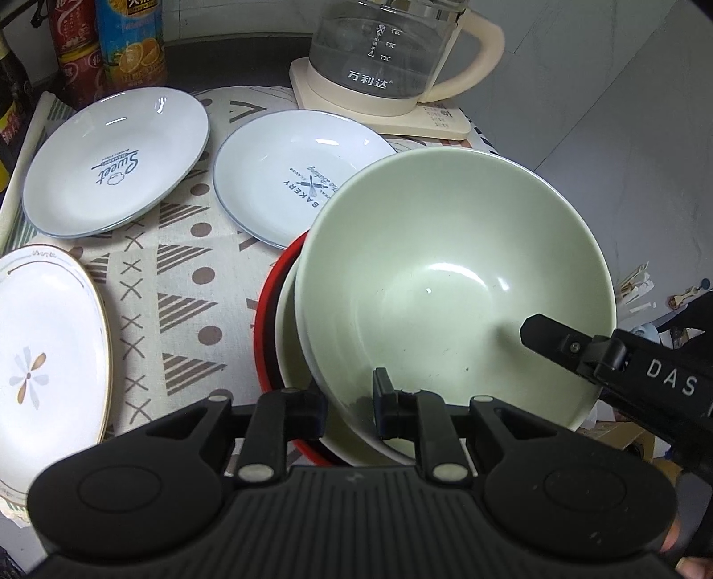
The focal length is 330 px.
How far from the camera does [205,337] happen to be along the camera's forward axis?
8.53 inches

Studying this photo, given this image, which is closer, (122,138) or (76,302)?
(76,302)

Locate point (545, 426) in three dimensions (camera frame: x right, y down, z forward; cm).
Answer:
(5.3, 3.5, 7.6)

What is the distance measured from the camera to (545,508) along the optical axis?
1.76 inches

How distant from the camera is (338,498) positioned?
0.053 metres

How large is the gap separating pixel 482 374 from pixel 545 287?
65mm

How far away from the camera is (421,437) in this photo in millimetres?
76

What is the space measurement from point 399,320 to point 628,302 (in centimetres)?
61.4

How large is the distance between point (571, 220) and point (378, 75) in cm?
23.5

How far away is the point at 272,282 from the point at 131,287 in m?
0.137

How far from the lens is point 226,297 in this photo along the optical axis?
0.759 feet

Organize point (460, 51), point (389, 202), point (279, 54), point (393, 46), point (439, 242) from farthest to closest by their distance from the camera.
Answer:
1. point (460, 51)
2. point (279, 54)
3. point (393, 46)
4. point (439, 242)
5. point (389, 202)

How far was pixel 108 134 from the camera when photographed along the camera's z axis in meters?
0.247

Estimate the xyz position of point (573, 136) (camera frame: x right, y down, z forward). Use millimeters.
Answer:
(620, -460, 704)

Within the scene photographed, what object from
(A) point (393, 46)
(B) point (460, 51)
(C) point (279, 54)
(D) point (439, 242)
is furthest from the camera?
(B) point (460, 51)

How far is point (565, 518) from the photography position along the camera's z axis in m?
0.041

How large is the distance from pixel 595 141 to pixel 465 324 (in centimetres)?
85.5

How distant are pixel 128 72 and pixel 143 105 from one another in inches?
2.28

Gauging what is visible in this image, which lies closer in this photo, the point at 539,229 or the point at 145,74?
the point at 539,229

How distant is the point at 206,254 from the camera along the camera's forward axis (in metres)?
0.239

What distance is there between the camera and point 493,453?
7.2 cm

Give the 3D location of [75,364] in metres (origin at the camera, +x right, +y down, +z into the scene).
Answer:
(-0.197, 0.046, 0.172)

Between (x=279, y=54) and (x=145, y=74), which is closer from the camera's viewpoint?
(x=145, y=74)
